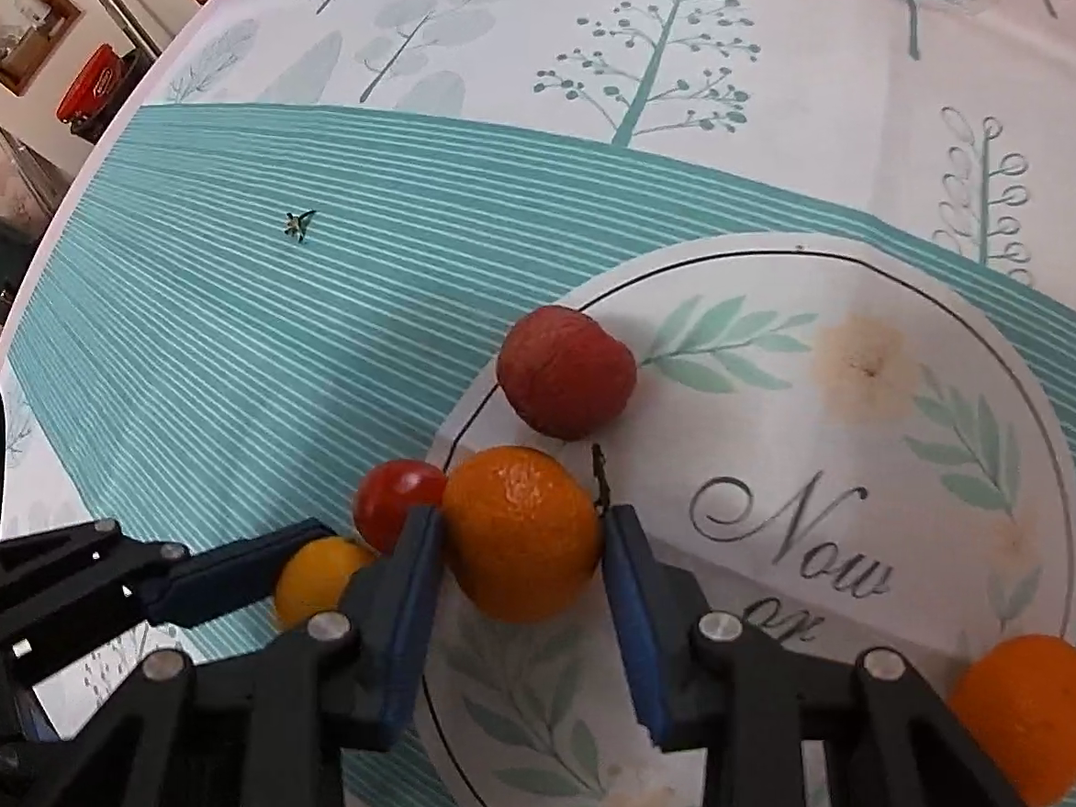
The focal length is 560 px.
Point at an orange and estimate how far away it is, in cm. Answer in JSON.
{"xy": [521, 527], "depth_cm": 11.2}
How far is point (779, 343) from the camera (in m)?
0.14
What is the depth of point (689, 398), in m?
0.14
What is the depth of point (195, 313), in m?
0.22
